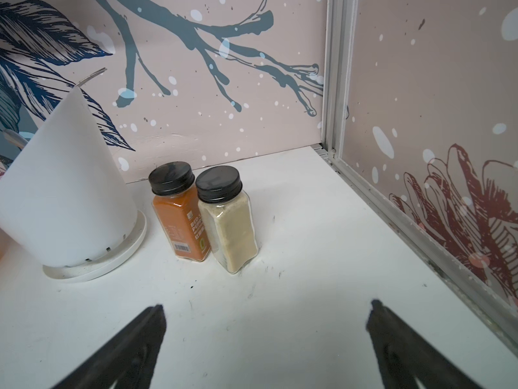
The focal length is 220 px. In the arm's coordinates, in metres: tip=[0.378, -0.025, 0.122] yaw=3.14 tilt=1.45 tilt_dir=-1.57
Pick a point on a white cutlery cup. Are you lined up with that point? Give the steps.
White cutlery cup: pixel (63, 195)
Where the gripper would land if lowered vertically: below the image
Offset right in the image: about -0.204 m
Offset up in the image: about 0.130 m
Image right, in the arm's axes = (cos(yaw), sin(yaw)) = (cos(3.14), sin(3.14)) = (-1.000, 0.002)
Image up, in the arm's axes = (-sin(yaw), cos(yaw)) = (-0.002, -1.000)
Move = offset right * image right + offset up * image up = -0.204 * (-1.000, 0.002) + 0.130 * (-0.002, -1.000) = (0.204, -0.130) m
New position = tip + move = (0.378, -0.025) + (0.204, -0.130) = (0.582, -0.155) m
Length of the move = sqrt(0.204^2 + (-0.130)^2) = 0.242 m
Lined up (within 0.02 m)? 0.242 >= 0.02, so no
